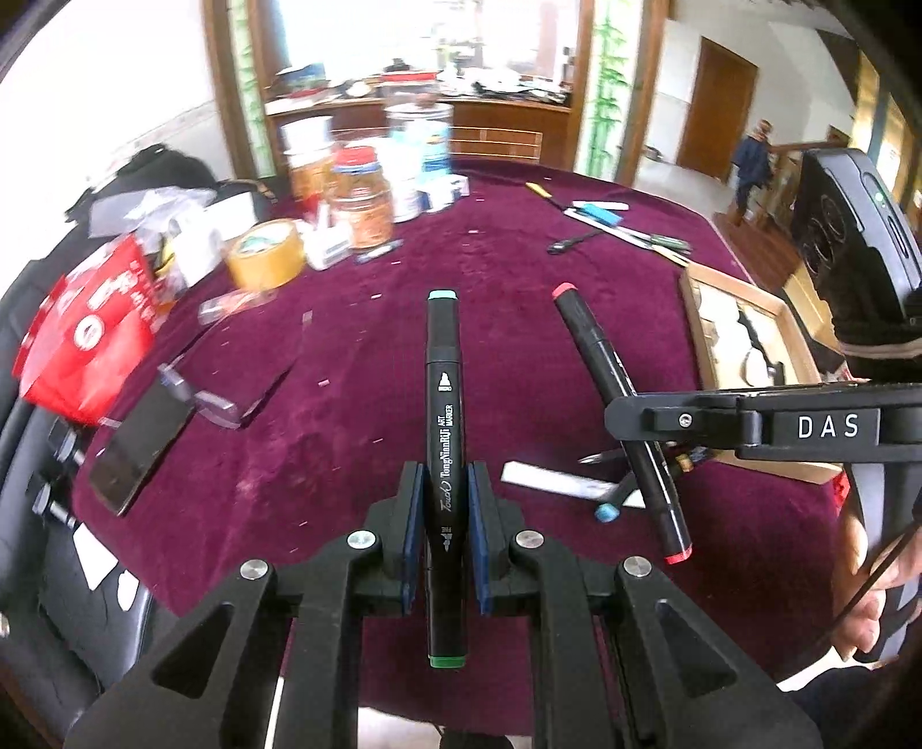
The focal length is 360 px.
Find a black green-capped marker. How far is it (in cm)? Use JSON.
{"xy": [442, 427], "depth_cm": 12.2}
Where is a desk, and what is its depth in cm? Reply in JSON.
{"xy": [358, 404], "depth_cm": 30.4}
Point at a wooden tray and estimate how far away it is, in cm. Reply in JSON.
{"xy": [698, 323], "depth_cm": 34.4}
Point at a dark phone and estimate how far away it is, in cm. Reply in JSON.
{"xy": [142, 438], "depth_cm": 25.7}
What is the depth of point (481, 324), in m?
0.365
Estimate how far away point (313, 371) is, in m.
0.325
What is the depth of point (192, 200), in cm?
85.3
